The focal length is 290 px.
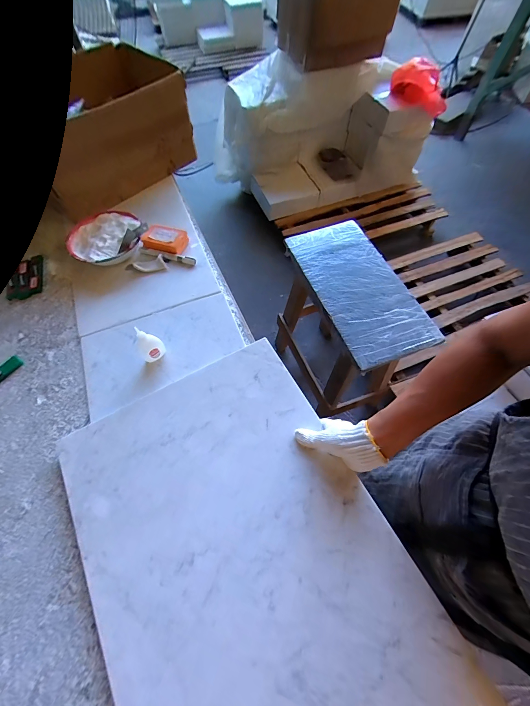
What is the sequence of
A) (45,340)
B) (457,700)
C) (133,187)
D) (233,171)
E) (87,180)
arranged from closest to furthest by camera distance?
1. (457,700)
2. (45,340)
3. (87,180)
4. (133,187)
5. (233,171)

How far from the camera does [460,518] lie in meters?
0.327

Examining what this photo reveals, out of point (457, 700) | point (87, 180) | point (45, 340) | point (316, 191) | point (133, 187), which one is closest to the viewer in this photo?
point (457, 700)

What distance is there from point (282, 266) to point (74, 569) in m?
1.525

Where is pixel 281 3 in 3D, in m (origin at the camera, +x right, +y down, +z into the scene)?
(0.085, -1.770, 1.457)

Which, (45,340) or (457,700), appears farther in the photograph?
(45,340)

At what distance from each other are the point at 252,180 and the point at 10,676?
2.110 metres

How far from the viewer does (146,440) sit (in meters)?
0.477

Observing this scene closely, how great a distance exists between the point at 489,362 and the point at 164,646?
518 mm

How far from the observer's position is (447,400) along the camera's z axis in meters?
0.353

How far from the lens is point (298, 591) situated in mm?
383

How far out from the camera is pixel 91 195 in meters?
0.732

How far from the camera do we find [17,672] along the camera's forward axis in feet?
1.216

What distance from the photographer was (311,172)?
1.693 meters

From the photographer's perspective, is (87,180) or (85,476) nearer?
(85,476)

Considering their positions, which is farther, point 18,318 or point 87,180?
point 87,180

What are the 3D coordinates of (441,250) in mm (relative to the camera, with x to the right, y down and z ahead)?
(916, -533, 1491)

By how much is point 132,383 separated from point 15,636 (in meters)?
0.366

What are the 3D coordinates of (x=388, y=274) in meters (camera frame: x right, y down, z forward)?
(0.362, -0.230, 0.845)

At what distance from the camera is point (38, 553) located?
42.6 centimetres

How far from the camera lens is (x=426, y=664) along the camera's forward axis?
1.156 ft

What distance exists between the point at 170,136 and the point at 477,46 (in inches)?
76.92

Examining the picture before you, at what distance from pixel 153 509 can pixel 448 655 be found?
1.394 ft
